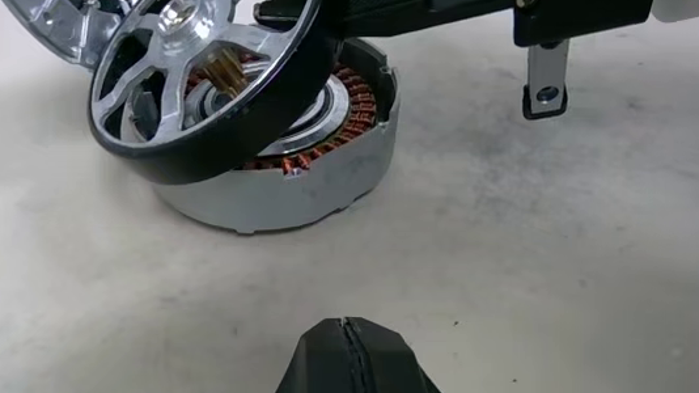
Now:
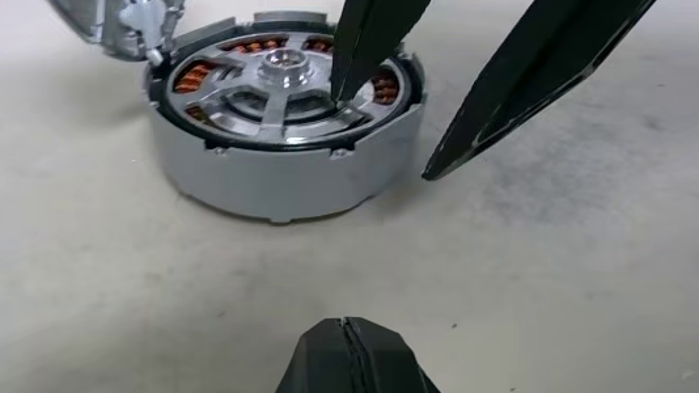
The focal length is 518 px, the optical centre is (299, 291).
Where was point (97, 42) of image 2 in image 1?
[78, 63]
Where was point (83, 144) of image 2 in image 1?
[85, 150]
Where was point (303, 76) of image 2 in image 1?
hidden
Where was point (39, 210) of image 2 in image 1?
[36, 212]
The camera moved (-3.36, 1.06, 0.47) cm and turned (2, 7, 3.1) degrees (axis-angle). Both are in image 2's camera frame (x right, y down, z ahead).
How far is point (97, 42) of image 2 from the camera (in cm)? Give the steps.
Match in image 1: (78, 63)
Lens distortion: small
Without the rotation = (78, 63) rotated by (-2, -7, -3.1) degrees = (-10, 85)
Shift in x = -10 - 97 = -107 px
Pixels from centre = -10 - 299 = -309 px
Depth = (focal length · move right - pixels from centre · move ahead) / shift = (518 · (-3.36) - (-309) · 0.47) / (-107) = (-1740.48 - (-145.23)) / (-107) = -1595.25 / (-107) = 14.9 cm
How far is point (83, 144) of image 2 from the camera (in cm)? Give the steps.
Match in image 1: (85, 150)
Lens distortion: small
Without the rotation = (85, 150) rotated by (-2, -7, -3.1) degrees = (1, 175)
Shift in x = 1 - 83 = -82 px
Pixels from centre = 1 - 299 = -298 px
Depth = (focal length · move right - pixels from centre · move ahead) / shift = (518 · (-3.36) - (-298) · 0.47) / (-82) = (-1740.48 - (-140.06)) / (-82) = -1600.42 / (-82) = 19.5 cm
